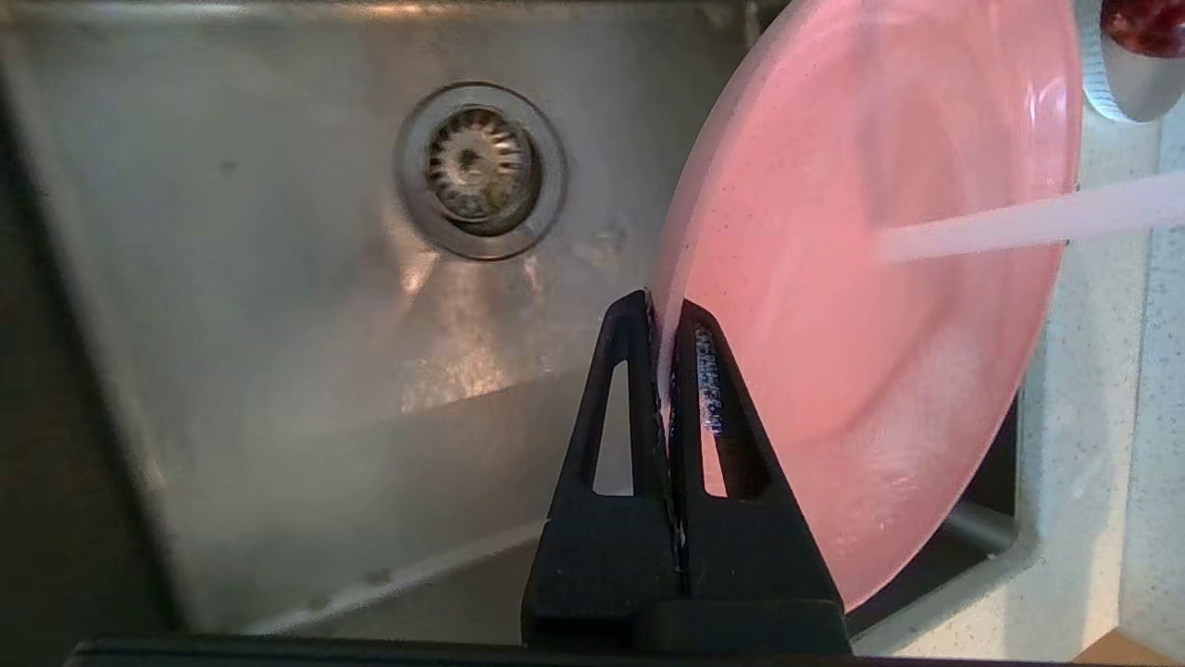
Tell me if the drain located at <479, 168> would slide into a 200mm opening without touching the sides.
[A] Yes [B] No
[A]
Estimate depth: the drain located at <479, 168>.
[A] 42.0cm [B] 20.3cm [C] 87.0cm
[A]
